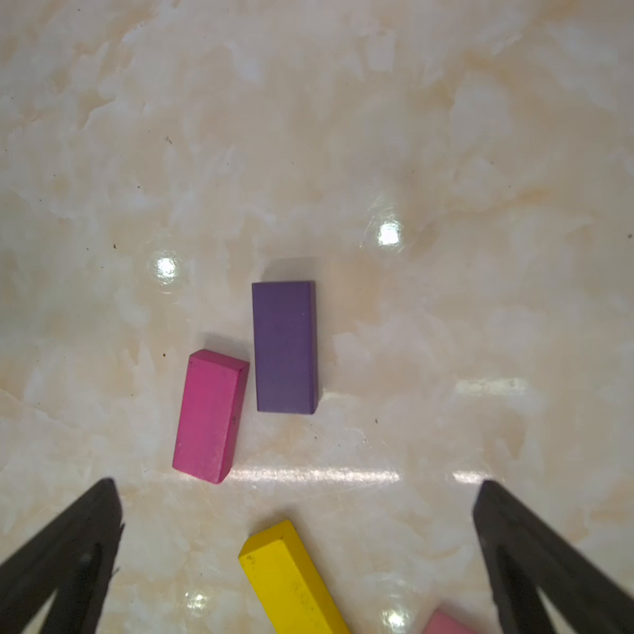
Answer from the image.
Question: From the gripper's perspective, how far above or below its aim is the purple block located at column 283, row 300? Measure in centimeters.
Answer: 1.4 centimeters up.

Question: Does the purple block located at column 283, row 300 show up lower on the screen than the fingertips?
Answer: No.

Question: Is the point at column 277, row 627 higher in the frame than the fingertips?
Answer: No.

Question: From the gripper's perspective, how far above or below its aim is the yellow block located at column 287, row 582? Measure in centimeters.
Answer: 11.2 centimeters down.

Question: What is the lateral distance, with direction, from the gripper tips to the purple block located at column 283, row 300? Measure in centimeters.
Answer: 1.1 centimeters to the left.

